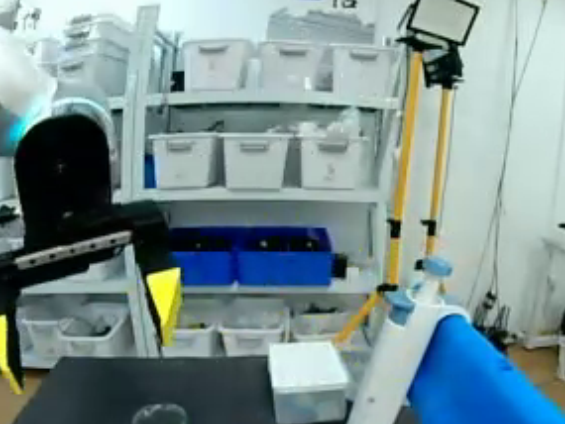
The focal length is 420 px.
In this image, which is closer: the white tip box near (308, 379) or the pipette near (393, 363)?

the pipette

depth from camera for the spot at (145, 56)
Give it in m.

~1.73 m

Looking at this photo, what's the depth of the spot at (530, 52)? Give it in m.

~2.23 m

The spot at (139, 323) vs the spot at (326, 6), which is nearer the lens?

the spot at (139, 323)

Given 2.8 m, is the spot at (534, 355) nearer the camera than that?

yes

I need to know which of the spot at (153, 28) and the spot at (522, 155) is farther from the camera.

the spot at (522, 155)

